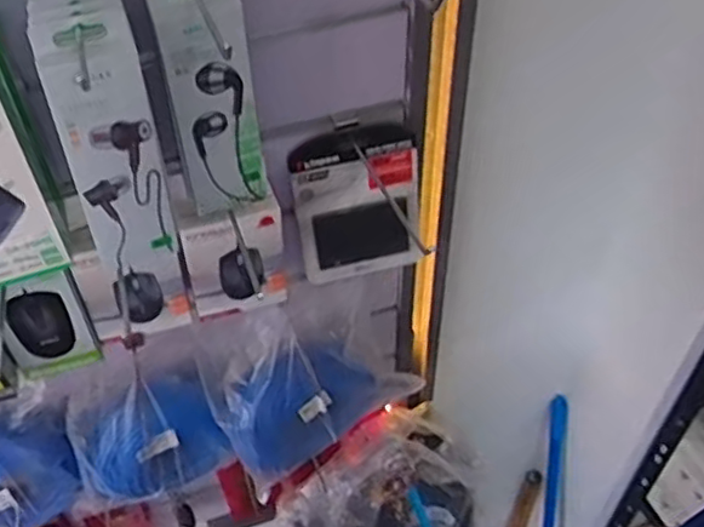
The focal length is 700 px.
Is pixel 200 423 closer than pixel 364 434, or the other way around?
pixel 200 423

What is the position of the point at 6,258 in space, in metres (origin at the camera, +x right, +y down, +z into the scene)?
(-0.254, -0.003, 0.497)

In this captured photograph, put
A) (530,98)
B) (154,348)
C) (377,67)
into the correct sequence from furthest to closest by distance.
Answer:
1. (530,98)
2. (154,348)
3. (377,67)

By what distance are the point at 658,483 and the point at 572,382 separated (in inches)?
9.74

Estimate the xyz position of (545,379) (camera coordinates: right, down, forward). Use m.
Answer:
(0.359, 0.216, 1.356)

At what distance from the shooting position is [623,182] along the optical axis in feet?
3.100

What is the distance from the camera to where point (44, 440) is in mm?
762

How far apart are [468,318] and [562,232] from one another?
30.5 centimetres

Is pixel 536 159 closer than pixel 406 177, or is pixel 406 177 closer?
pixel 406 177

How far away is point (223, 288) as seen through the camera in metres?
0.705

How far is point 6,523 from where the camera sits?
31.99 inches

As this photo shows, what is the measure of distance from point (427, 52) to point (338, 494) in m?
0.638

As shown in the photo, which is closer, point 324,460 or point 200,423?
point 200,423

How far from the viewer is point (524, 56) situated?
882 millimetres

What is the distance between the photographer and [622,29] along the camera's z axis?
2.269 ft

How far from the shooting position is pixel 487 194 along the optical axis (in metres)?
1.130

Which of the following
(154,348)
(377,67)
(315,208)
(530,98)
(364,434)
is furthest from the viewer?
(364,434)

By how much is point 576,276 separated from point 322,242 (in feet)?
1.909

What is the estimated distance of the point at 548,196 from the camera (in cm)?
106.1

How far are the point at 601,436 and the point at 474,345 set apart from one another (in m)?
0.287

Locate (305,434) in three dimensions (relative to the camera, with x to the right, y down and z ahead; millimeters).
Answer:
(-58, 209, 867)

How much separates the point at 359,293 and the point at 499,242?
0.431 meters

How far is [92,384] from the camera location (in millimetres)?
749
